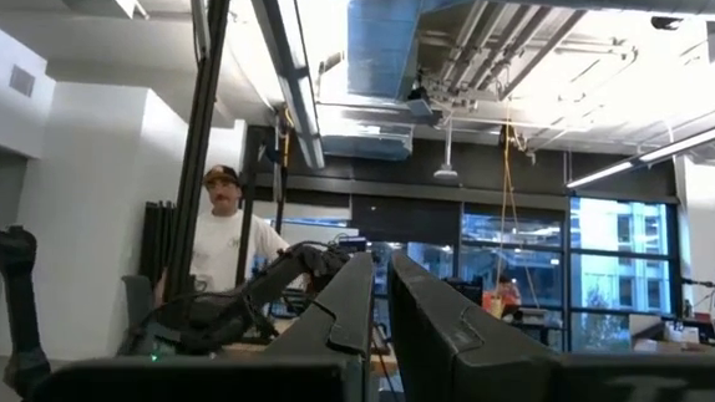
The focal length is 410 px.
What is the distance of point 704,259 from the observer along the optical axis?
4.467 metres

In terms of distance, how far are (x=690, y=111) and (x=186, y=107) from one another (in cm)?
495.6

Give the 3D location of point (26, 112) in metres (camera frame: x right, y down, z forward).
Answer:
(-2.972, -0.795, 3.568)

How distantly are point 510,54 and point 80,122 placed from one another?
12.698 feet

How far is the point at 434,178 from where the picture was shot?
4853 mm

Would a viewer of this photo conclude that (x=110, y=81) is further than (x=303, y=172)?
No

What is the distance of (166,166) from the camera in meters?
4.134

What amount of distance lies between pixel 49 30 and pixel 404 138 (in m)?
3.338

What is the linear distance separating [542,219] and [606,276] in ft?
3.097

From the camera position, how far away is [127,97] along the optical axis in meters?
3.835

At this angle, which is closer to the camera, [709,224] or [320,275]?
[320,275]

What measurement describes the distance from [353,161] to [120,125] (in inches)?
97.13

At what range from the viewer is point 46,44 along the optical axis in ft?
11.429

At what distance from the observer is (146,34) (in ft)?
10.520

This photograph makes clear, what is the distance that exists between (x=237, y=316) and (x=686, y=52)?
3924mm

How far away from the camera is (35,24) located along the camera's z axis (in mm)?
3211

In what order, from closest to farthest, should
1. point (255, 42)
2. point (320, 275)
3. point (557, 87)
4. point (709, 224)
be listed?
point (320, 275) < point (255, 42) < point (557, 87) < point (709, 224)

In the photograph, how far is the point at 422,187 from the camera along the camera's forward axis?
15.886 ft

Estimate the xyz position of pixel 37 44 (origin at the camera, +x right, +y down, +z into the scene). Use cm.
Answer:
(-280.7, -137.9, 349.7)

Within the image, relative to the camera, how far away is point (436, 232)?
4734 millimetres

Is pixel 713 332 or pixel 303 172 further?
pixel 303 172

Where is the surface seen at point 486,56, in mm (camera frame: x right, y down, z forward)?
(1034, -1161, 3298)

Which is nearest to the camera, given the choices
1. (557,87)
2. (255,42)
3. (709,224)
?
(255,42)
